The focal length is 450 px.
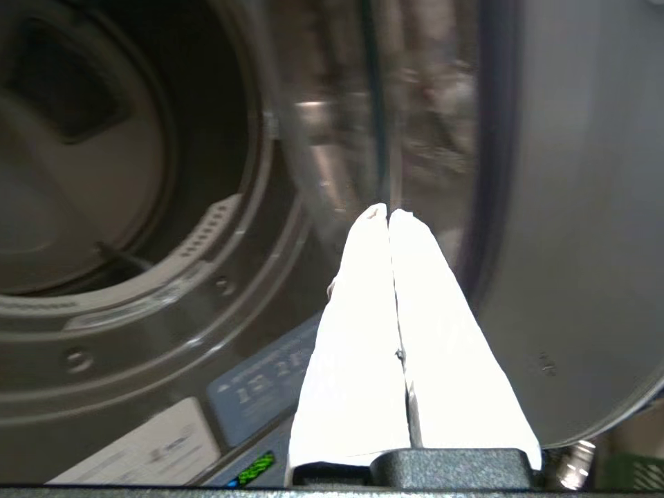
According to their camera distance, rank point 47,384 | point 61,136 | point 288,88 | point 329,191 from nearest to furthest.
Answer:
point 47,384 < point 288,88 < point 329,191 < point 61,136

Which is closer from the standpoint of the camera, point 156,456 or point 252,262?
point 156,456

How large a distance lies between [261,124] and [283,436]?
1.277 feet

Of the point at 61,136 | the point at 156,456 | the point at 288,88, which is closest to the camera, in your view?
the point at 156,456

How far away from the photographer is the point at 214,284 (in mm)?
535

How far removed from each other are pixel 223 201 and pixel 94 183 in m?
0.64

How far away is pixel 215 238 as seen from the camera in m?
0.54

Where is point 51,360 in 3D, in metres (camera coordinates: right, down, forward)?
(-0.265, 0.106, 0.433)

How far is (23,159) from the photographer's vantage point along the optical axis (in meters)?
0.95

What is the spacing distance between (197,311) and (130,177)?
2.175 ft

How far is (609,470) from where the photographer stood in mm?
1231

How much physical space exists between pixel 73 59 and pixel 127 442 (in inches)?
32.43

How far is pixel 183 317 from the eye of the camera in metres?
0.51

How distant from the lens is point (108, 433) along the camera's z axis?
44.8 cm

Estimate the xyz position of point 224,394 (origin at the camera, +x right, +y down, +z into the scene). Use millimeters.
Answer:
(-123, 167, 521)

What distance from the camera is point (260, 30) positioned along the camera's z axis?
19.70 inches

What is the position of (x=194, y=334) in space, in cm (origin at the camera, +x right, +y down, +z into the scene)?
(-15.6, 9.6, 51.6)

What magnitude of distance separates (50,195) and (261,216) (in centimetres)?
67.2

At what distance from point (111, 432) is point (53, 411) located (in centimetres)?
5.7

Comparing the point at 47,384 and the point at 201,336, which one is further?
the point at 201,336

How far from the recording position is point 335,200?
0.60 metres

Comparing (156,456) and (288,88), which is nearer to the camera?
(156,456)

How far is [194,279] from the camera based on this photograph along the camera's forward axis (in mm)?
526
